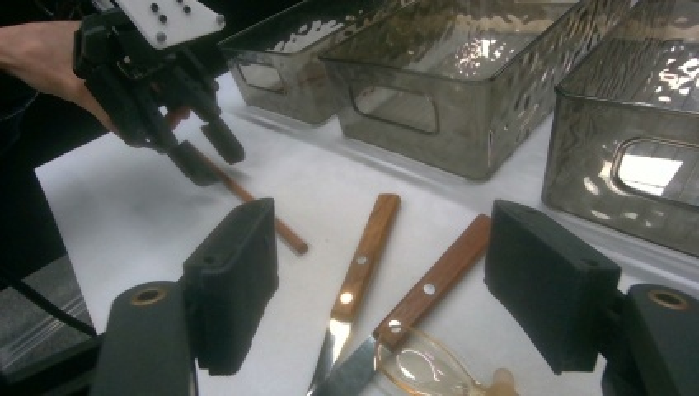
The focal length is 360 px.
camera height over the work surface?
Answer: 175 mm
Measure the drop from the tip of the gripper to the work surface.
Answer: 96 mm
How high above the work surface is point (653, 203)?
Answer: 30 mm
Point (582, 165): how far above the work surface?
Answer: 41 mm
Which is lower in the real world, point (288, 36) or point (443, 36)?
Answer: Point (443, 36)
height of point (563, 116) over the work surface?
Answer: 67 mm
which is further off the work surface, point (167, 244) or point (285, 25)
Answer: Point (285, 25)
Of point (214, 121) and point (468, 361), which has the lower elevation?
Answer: Point (468, 361)
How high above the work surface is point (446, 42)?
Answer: 15 mm
